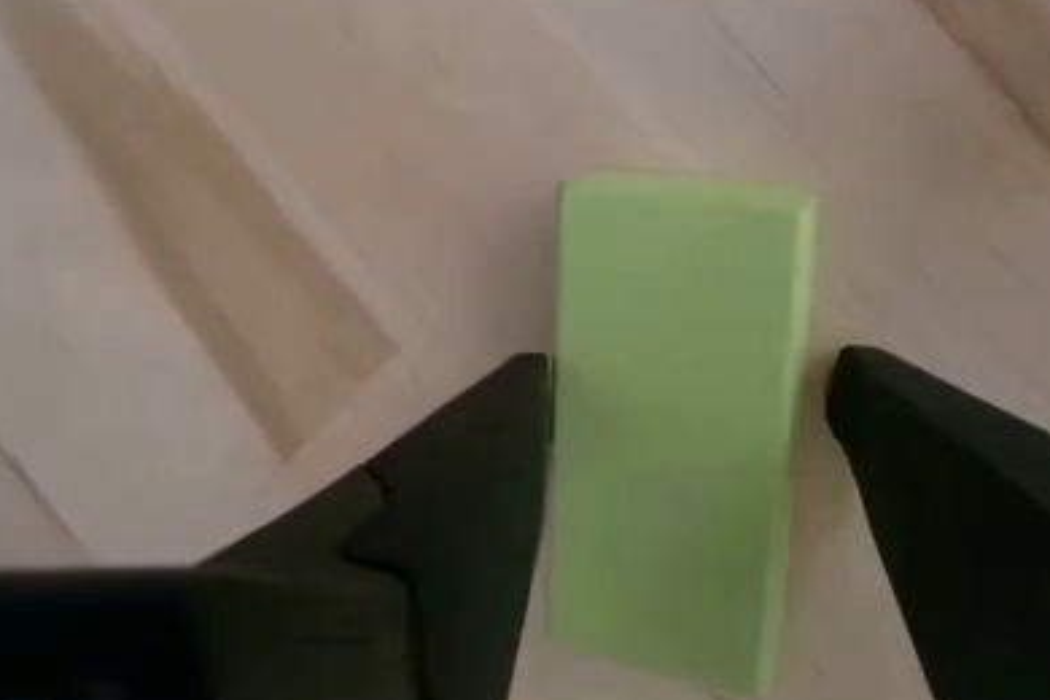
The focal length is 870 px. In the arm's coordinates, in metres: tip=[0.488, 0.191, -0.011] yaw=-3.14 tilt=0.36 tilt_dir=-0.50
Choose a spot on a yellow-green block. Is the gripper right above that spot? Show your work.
Yellow-green block: at (671, 410)
Spot straight below the gripper: (716, 385)
Error right in the picture ≈ -0.001 m
Error up in the picture ≈ 0.002 m
Picture right, in the arm's axes = (cos(yaw), sin(yaw)) = (cos(-3.14), sin(-3.14)) = (-1.000, -0.002)
Picture up, in the arm's axes = (-sin(yaw), cos(yaw)) = (0.002, -1.000)
Move = error right × picture right + error up × picture up = -0.001 × (-1.000, -0.002) + 0.002 × (0.002, -1.000) = (0.001, -0.002) m
New position = tip + move = (0.488, 0.191) + (0.001, -0.002) = (0.489, 0.189) m
Length of the move = √(0.001² + (-0.002)²) = 0.002 m
Lined up (within 0.02 m)? 0.002 < 0.02, so yes
